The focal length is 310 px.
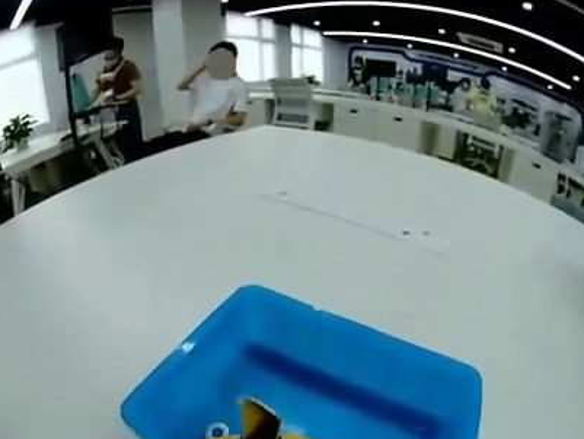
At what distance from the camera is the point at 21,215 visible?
0.477 metres

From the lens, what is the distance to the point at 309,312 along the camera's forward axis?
0.185 metres

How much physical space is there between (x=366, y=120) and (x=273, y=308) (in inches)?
97.10

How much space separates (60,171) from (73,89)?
1.039 m

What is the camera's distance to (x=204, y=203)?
461 mm

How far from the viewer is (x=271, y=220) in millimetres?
409

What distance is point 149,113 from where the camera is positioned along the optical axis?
392.9 cm

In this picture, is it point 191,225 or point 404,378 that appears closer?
point 404,378

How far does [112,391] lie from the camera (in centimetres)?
16.9

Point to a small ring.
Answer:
(219, 430)

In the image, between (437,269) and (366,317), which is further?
(437,269)

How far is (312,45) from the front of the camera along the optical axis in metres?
5.640

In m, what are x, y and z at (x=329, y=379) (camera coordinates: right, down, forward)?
(0.028, 0.106, 0.186)

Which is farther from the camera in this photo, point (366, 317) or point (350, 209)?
point (350, 209)

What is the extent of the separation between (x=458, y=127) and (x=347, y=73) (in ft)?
13.614

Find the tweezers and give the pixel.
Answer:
[255,428]

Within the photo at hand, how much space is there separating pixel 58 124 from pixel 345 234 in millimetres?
4299

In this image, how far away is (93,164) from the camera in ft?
6.106

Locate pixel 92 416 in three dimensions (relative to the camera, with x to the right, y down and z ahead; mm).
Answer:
(-137, 130, 147)
